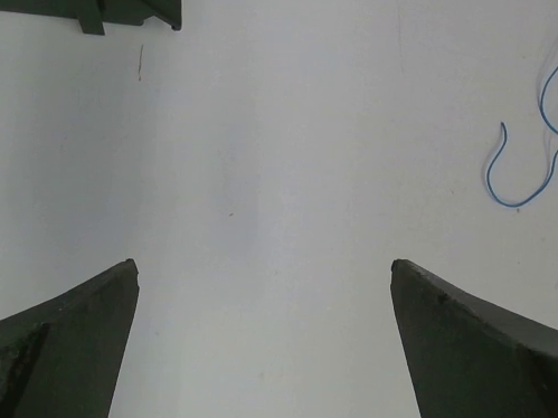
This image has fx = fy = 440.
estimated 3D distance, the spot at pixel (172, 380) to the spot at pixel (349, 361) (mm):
139
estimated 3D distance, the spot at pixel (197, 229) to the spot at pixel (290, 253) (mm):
73
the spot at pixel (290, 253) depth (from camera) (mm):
336
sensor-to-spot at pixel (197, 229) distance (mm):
316
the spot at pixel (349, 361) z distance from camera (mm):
350
